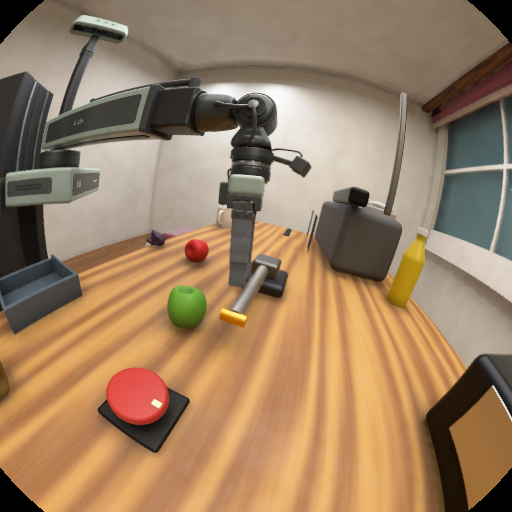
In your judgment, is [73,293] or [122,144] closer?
[73,293]

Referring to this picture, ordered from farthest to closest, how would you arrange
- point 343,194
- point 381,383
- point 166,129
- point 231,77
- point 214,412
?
point 231,77, point 343,194, point 166,129, point 381,383, point 214,412

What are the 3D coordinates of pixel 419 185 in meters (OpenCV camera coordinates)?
(1.982, -0.855, 1.751)

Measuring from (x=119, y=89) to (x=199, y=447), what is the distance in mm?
2813

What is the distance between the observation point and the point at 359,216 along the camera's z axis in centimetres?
53.1

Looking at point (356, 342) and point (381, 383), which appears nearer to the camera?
point (381, 383)

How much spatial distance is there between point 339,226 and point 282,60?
97.60 inches

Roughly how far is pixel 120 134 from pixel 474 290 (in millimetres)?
2291

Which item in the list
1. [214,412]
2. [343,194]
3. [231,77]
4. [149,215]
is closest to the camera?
[214,412]

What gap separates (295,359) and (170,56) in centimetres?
329.2

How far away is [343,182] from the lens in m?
2.015

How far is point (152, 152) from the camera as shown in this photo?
2.330 metres

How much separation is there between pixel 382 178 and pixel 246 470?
2544 mm

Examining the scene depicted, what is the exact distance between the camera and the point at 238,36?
1191 mm

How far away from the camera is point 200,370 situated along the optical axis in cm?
19.7

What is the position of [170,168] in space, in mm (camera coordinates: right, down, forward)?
(-1208, -1236, 2467)

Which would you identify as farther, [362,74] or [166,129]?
[362,74]

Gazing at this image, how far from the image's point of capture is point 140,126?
252 mm

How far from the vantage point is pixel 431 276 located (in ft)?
5.447

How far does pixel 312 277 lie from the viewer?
20.92 inches

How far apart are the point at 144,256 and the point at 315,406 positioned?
1.519 ft

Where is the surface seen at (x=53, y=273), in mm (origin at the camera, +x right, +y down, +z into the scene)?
(-403, 35, 251)

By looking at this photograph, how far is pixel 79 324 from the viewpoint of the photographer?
19.0 cm
